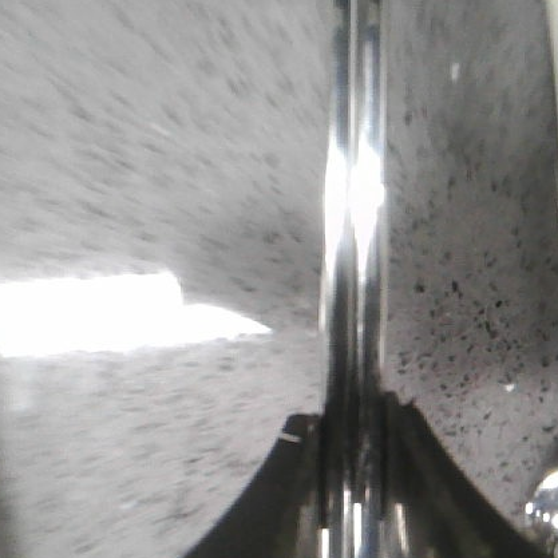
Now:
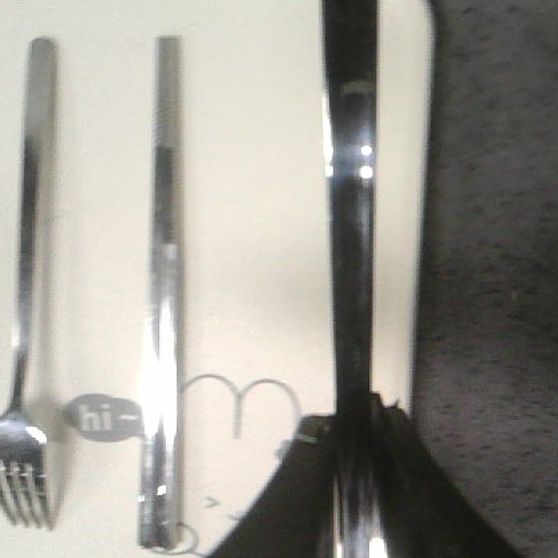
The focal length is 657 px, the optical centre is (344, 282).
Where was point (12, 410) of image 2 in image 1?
out of view
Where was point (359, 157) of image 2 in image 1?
moved
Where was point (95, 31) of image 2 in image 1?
out of view
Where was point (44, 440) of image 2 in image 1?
out of view
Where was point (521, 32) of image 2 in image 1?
out of view
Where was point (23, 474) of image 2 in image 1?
out of view
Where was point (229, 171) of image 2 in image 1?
out of view
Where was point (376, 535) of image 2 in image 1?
moved
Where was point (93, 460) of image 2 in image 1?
out of view
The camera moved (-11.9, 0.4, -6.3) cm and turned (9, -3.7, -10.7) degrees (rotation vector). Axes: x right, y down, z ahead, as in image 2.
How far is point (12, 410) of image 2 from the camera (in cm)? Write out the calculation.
In image 1: out of view, so can't triangulate
Depth by eye ≈ 24.2 cm
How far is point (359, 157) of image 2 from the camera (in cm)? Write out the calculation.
In image 1: it moved, so can't triangulate
Depth by eye ≈ 10.6 cm
